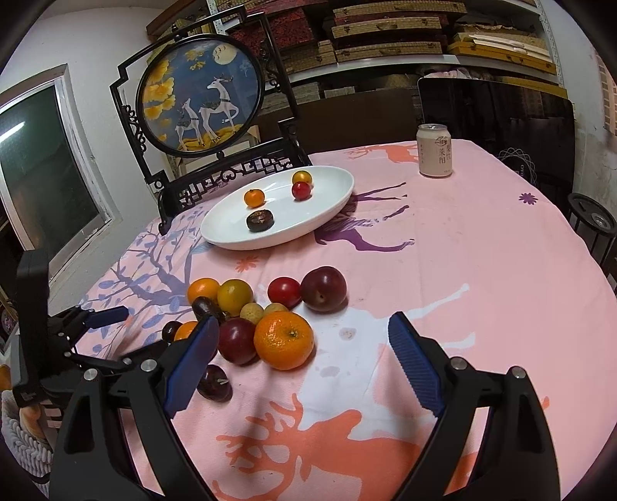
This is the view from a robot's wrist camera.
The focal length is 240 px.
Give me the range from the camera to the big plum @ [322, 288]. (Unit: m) approximately 0.194 meters
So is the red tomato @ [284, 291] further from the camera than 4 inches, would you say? yep
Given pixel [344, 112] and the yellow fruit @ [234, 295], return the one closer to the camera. the yellow fruit @ [234, 295]
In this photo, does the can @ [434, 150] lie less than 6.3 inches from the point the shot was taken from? nope
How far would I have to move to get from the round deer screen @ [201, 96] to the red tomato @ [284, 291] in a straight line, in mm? approximately 481 millimeters
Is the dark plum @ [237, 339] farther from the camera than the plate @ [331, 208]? nope
